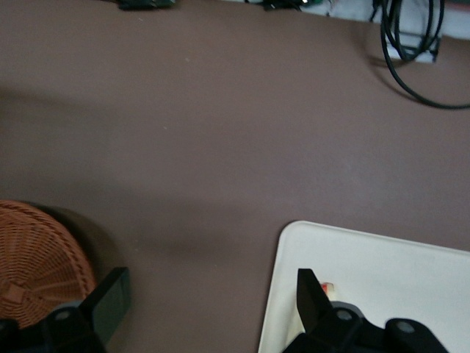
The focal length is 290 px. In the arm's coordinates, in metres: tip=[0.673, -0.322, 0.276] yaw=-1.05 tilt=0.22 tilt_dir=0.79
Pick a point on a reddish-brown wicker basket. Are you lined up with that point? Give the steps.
Reddish-brown wicker basket: at (46, 272)
Going straight down, the gripper lands at: (239, 222)
Error right in the picture ≈ -0.296 m
Error up in the picture ≈ -0.074 m
Picture right, in the arm's axes = (cos(yaw), sin(yaw)) = (cos(-1.05), sin(-1.05)) = (0.498, -0.867)
Picture up, in the arm's axes = (-sin(yaw), cos(yaw)) = (0.867, 0.498)
Move = error right × picture right + error up × picture up = -0.296 × (0.498, -0.867) + (-0.074) × (0.867, 0.498) = (-0.212, 0.220) m
Goal = tip + move = (0.673, -0.322) + (-0.212, 0.220) = (0.461, -0.102) m
Length of the move = √((-0.212)² + 0.220²) = 0.306 m
Lined up (within 0.02 m)? 0.306 ≥ 0.02, so no
